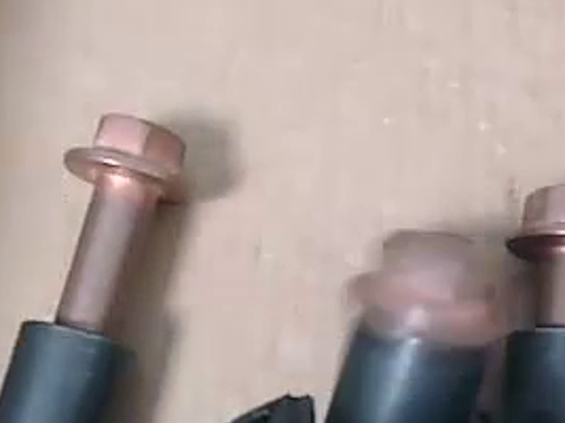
(1) Checking: how far is the spot at (284, 75) from my camera right now in centimeters?
Solution: Depth: 17.2 cm.
(2) Checking: how far is the spot at (481, 174) from my camera right now in centimeters?
Solution: Depth: 16.3 cm.
(3) Checking: how far is the blurred sleeved bolt near (405, 377) from my camera right now in centimeters?
Solution: Depth: 11.2 cm.
(4) Checking: how far is the spot at (267, 390) from my camera right now in centimeters?
Solution: Depth: 15.5 cm.
(5) Checking: how far is the spot at (434, 113) from my camera right now in centimeters?
Solution: Depth: 16.8 cm.
